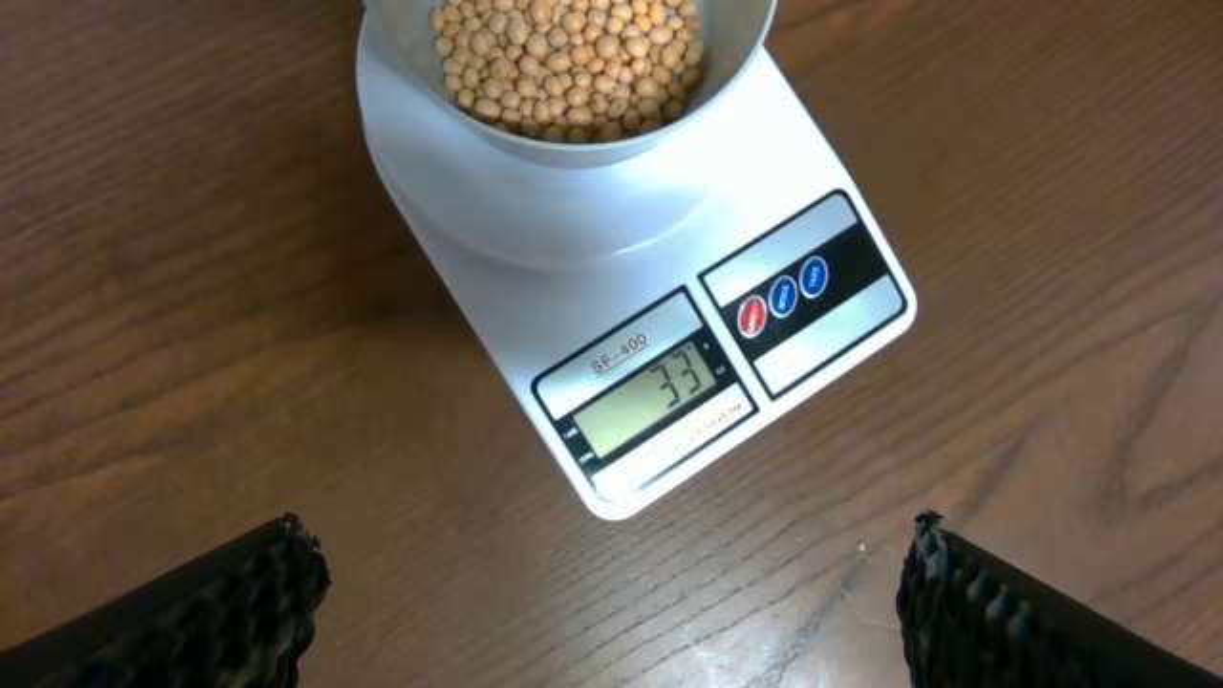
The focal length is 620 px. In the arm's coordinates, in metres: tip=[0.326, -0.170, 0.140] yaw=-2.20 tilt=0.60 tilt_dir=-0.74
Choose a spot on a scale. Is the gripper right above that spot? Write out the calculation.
Scale: at (677, 283)
Spot straight below the gripper: (584, 489)
Error right in the image: about 0.033 m
Error up in the image: about 0.075 m
Image right, in the arm's axes = (cos(yaw), sin(yaw)) = (cos(-2.20), sin(-2.20)) = (-0.589, -0.808)
Image up, in the arm's axes = (-sin(yaw), cos(yaw)) = (0.808, -0.589)
Move = error right * image right + error up * image up = 0.033 * (-0.589, -0.808) + 0.075 * (0.808, -0.589) = (0.041, -0.071) m
Target = tip + move = (0.326, -0.170) + (0.041, -0.071) = (0.367, -0.241) m
Length of the move = sqrt(0.041^2 + (-0.071)^2) = 0.082 m
Lined up (within 0.02 m)? 0.082 >= 0.02, so no
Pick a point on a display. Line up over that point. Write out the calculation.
Display: at (660, 390)
Spot straight below the gripper: (584, 489)
Error right in the image: about 0.027 m
Error up in the image: about 0.036 m
Image right, in the arm's axes = (cos(yaw), sin(yaw)) = (cos(-2.20), sin(-2.20)) = (-0.589, -0.808)
Image up, in the arm's axes = (-sin(yaw), cos(yaw)) = (0.808, -0.589)
Move = error right * image right + error up * image up = 0.027 * (-0.589, -0.808) + 0.036 * (0.808, -0.589) = (0.013, -0.043) m
Target = tip + move = (0.326, -0.170) + (0.013, -0.043) = (0.339, -0.213) m
Length of the move = sqrt(0.013^2 + (-0.043)^2) = 0.045 m
Lined up already (within 0.02 m)? 0.045 >= 0.02, so no
